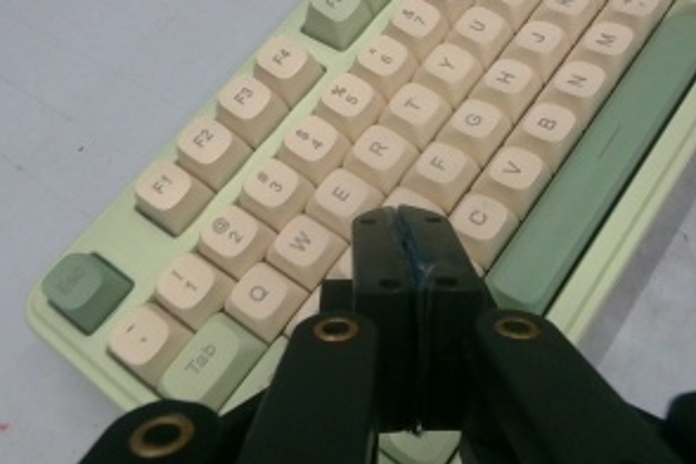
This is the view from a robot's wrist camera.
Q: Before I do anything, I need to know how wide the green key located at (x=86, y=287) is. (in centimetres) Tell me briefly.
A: Close to 2.0 cm.
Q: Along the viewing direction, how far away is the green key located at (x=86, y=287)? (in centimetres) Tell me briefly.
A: Maybe 14.4 cm.
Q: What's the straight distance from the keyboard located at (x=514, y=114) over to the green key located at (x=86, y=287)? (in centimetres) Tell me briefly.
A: Approximately 13.6 cm.
